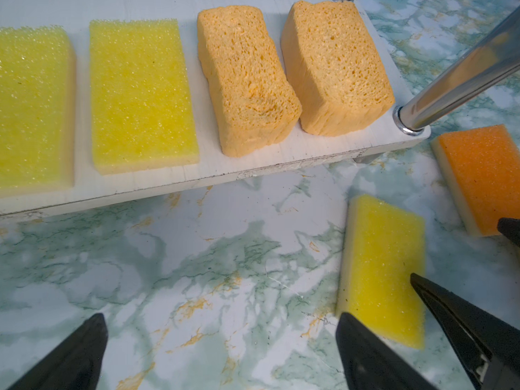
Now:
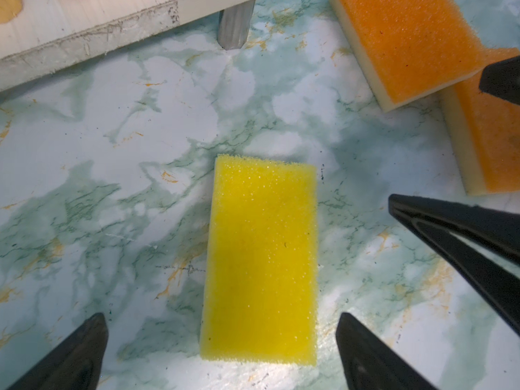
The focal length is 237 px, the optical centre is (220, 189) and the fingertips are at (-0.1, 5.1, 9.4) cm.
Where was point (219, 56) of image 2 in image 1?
[351, 166]
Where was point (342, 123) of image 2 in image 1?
[438, 237]
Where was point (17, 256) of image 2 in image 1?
[211, 277]
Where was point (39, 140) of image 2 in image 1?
[231, 197]
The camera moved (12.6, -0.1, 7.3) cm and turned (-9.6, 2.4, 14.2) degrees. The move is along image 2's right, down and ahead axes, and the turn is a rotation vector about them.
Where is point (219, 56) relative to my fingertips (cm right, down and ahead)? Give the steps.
In image 1: (351, 166)
Lens distortion: small
Without the rotation = (351, 166) rotated by (9.6, -2.4, -14.2) degrees = (329, 95)
Disparity in x = 329 - 219 = 110 px
Pixels from centre = 329 - 220 = 109 px
Depth = (focal length * move right - pixels from centre * move ahead) / disparity = (237 * 12.6 - 109 * 7.3) / 110 = (2986.2 - 795.7) / 110 = 2190.5 / 110 = 19.9 cm
Right of the camera: about -0.2 cm
Down from the camera: about -10.5 cm
From the fingertips = (right, down, depth) - fingertips = (-0.2, -10.5, 19.9) - (-0.1, 5.1, 9.4) = (-0.1, -15.6, 10.5) cm
Between the fingers? no
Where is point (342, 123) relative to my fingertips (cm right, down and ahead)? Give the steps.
In image 1: (438, 237)
Lens distortion: small
Without the rotation = (438, 237) rotated by (9.6, -2.4, -14.2) degrees = (420, 145)
Disparity in x = 420 - 342 = 78 px
Pixels from centre = 420 - 220 = 200 px
Depth = (focal length * move right - pixels from centre * move ahead) / disparity = (237 * 12.6 - 200 * 7.3) / 78 = (2986.2 - 1460) / 78 = 1526.2 / 78 = 19.6 cm
Right of the camera: about 10.0 cm
Down from the camera: about -5.1 cm
From the fingertips = (right, down, depth) - fingertips = (10.0, -5.1, 19.6) - (-0.1, 5.1, 9.4) = (10.1, -10.2, 10.2) cm
Between the fingers? no
